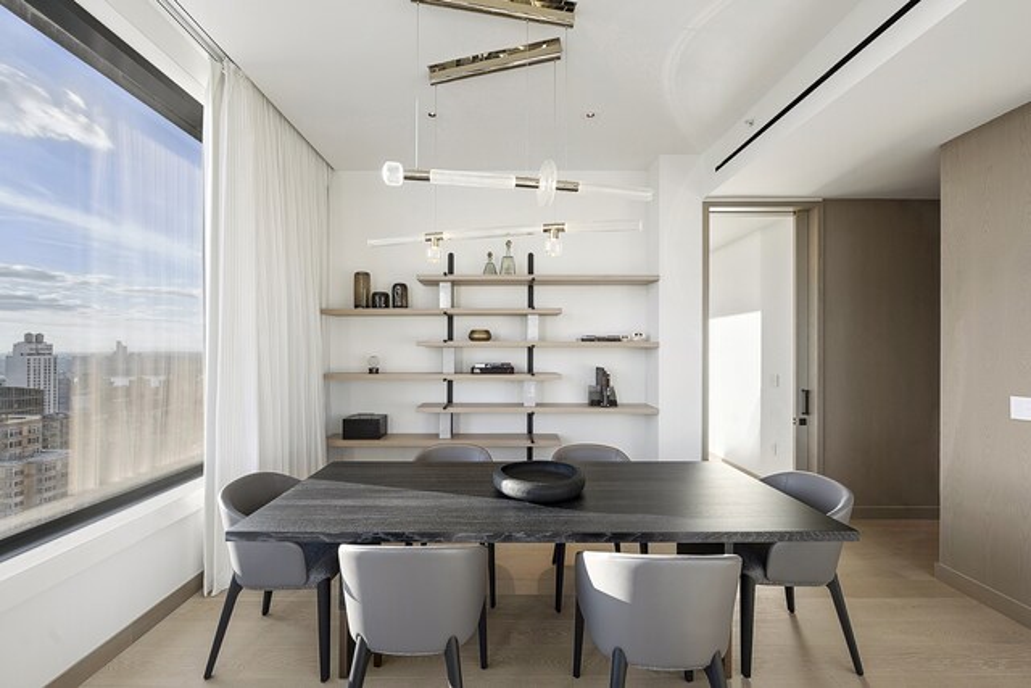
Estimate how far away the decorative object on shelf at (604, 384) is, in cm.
413.3
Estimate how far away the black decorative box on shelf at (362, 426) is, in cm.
403.5
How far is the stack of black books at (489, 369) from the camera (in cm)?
410.9
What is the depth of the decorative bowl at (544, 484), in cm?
210.4
